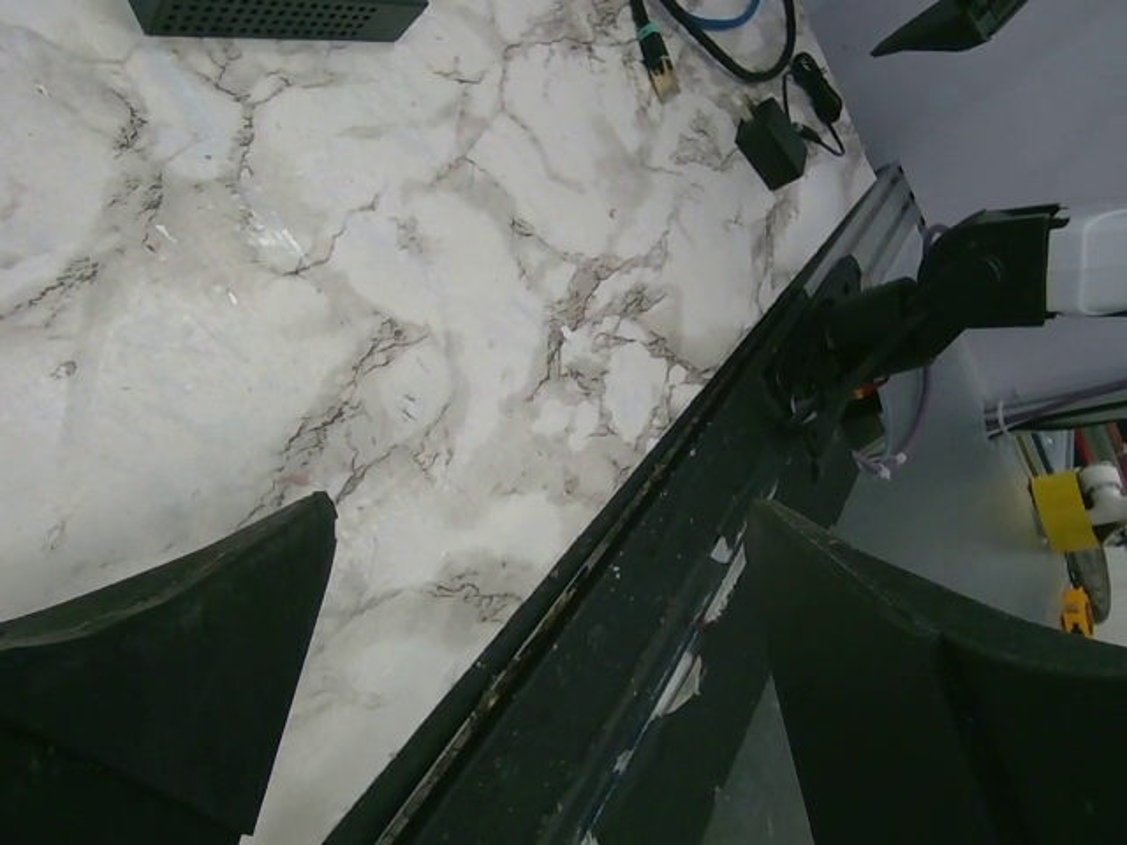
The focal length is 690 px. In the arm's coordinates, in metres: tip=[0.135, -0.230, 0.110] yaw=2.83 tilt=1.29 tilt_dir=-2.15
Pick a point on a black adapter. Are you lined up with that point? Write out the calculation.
Black adapter: at (768, 141)
Spot straight below the gripper: (332, 559)
Error right in the image ≈ 0.265 m
Error up in the image ≈ 0.300 m
Image right, in the arm's axes = (cos(yaw), sin(yaw)) = (cos(2.83), sin(2.83)) = (-0.952, 0.307)
Image up, in the arm's axes = (-sin(yaw), cos(yaw)) = (-0.307, -0.952)
Move = error right × image right + error up × image up = 0.265 × (-0.952, 0.307) + 0.300 × (-0.307, -0.952) = (-0.344, -0.204) m
New position = tip + move = (0.135, -0.230) + (-0.344, -0.204) = (-0.209, -0.434) m
Length of the move = √((-0.344)² + (-0.204)²) = 0.400 m
Lined up (within 0.02 m)? 0.400 ≥ 0.02, so no
